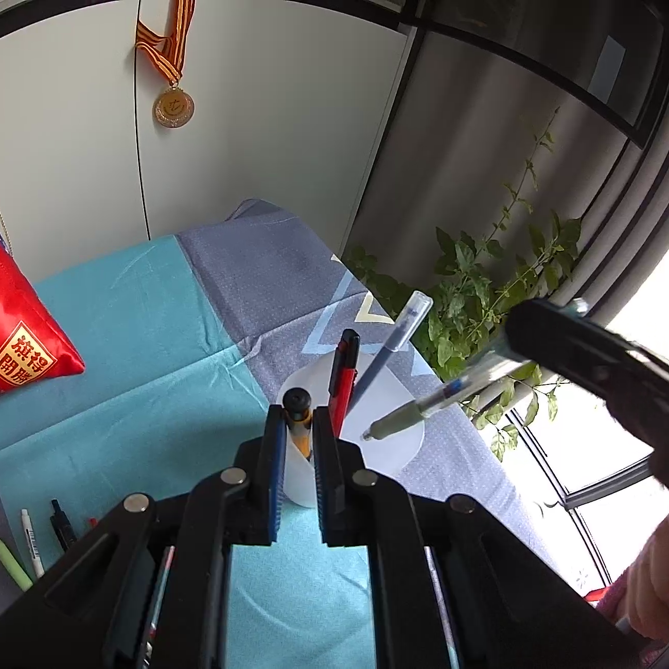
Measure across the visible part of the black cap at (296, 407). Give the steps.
Physical size ≈ 1.2 cm
Edge pixels: (296, 387), (296, 420)
Size in the image = 420 - 387 = 33 px
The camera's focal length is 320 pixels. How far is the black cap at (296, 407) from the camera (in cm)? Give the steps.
Distance from the camera = focal length · physical size / size in the image = 320 · 1.2 / 33 = 11.6 cm
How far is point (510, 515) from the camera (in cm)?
20.7
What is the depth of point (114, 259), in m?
0.30
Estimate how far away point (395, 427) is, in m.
0.14
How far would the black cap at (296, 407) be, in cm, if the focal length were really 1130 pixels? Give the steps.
Distance from the camera = focal length · physical size / size in the image = 1130 · 1.2 / 33 = 41.1 cm
